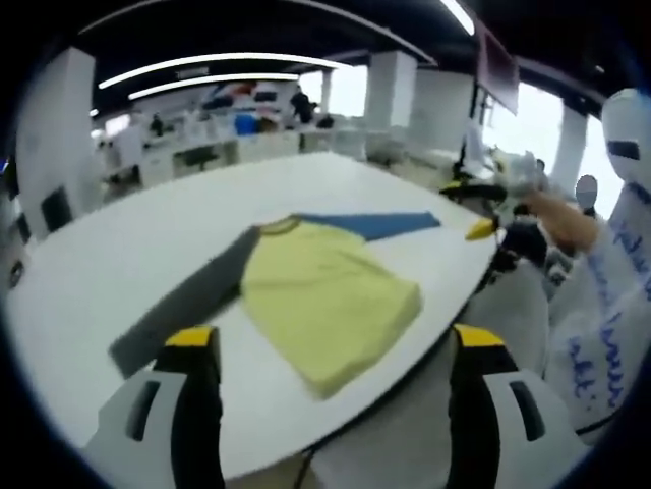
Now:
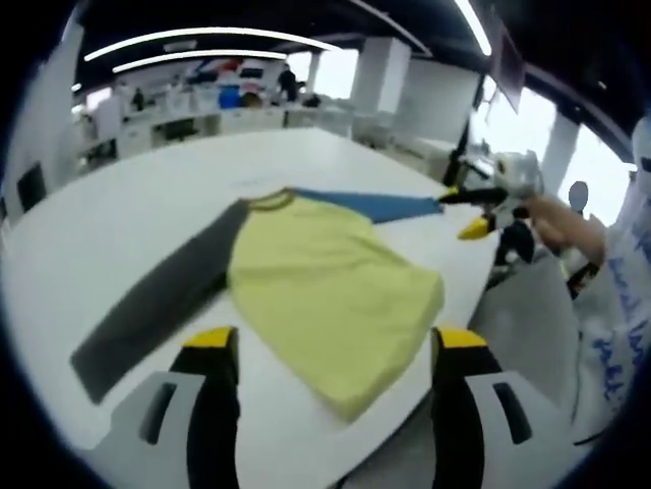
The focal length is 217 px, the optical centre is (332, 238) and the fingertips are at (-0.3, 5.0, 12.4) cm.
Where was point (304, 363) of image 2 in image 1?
[295, 353]
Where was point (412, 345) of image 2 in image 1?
[384, 342]
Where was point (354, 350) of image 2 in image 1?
[334, 344]
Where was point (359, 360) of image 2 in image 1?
[337, 351]
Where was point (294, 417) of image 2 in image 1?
[282, 392]
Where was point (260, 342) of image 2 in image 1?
[262, 336]
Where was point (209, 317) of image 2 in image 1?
[221, 318]
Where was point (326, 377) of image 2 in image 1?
[310, 364]
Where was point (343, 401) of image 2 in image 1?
[320, 383]
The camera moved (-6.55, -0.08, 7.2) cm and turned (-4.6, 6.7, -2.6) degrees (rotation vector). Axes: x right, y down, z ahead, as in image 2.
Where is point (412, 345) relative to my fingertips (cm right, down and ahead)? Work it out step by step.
Same point in image 1: (384, 342)
Lens distortion: too large to triangulate
Depth by eye ≈ 24.4 cm
Right of the camera ≈ 10.4 cm
Down from the camera ≈ 13.9 cm
From the fingertips = (right, down, depth) - fingertips = (10.4, 13.9, 24.4) - (-0.3, 5.0, 12.4) = (10.7, 8.9, 12.0) cm
Between the fingers? no
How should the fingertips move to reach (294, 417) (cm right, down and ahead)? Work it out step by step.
Same point in image 1: (282, 392)
Lens distortion: too large to triangulate
Depth by eye ≈ 16.1 cm
Right of the camera ≈ -3.9 cm
Down from the camera ≈ 18.0 cm
From the fingertips = (right, down, depth) - fingertips = (-3.9, 18.0, 16.1) - (-0.3, 5.0, 12.4) = (-3.6, 13.0, 3.7) cm
Between the fingers? no
